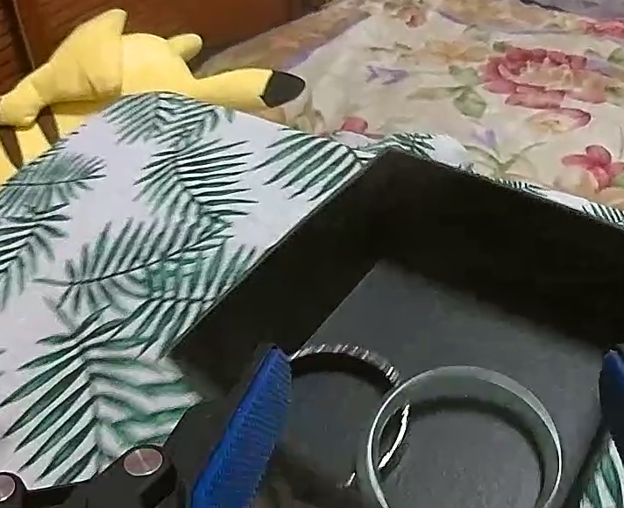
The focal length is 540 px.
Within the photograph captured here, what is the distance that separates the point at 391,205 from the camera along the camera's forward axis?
23.4 centimetres

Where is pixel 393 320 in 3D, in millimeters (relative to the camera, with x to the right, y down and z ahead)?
(35, 29, 232)

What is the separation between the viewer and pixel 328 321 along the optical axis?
235 mm

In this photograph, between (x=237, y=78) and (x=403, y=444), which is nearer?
(x=403, y=444)

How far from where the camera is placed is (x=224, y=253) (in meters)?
0.285

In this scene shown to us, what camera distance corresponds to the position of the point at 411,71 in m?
1.008

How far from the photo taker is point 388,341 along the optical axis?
0.224 metres

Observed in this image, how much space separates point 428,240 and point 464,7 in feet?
3.851

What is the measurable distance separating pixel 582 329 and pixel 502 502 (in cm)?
8.1

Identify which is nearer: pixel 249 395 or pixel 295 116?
pixel 249 395

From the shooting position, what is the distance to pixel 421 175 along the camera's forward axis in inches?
8.60

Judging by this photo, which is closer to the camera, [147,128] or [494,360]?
[494,360]

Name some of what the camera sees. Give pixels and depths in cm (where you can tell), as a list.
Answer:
- patterned metal bangle (343, 360)
- green bangle (464, 456)
- black box (519, 241): 20.2 cm

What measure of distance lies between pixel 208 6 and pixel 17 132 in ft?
2.087

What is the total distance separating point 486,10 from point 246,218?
1143 mm

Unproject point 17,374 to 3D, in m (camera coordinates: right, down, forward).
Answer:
(-0.159, 0.063, 0.249)

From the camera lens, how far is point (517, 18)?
1.144m

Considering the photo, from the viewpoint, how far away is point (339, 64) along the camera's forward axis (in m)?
1.002
